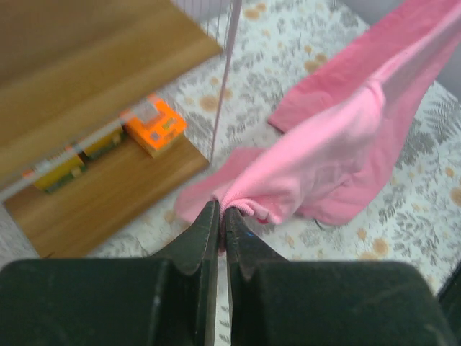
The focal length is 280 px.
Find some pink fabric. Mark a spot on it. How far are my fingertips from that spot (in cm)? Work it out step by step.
Where the fingertips would meet: at (222, 209), depth: about 14.9 cm
Pink fabric: at (354, 130), depth: about 22.6 cm
Forward = object depth - fingertip depth = 22.6 - 14.9 = 7.7 cm
Right of the fingertips: about 10.6 cm
Down from the fingertips: about -5.5 cm
Straight-line distance = sqrt(forward^2 + right^2 + down^2) = sqrt(7.7^2 + 10.6^2 + (-5.5)^2) = 14.2 cm
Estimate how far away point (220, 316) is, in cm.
41.2
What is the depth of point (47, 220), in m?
0.418
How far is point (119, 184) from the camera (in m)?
0.456
